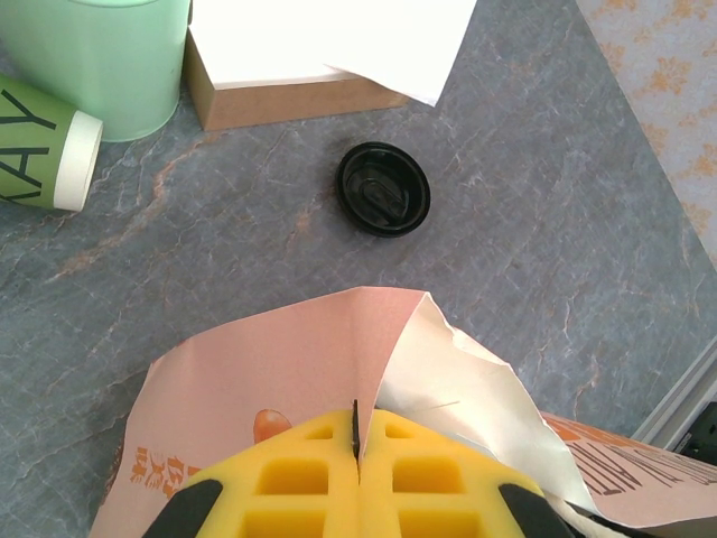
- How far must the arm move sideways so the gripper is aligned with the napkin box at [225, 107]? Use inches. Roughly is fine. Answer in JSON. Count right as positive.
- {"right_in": -4}
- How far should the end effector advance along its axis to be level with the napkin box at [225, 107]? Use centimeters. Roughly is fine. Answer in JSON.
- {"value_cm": 28}
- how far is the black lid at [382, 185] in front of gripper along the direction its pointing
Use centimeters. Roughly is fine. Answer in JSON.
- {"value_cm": 34}
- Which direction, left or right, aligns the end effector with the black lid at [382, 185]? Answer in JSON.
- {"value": "right"}
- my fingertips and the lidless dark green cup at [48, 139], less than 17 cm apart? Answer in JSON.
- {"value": false}
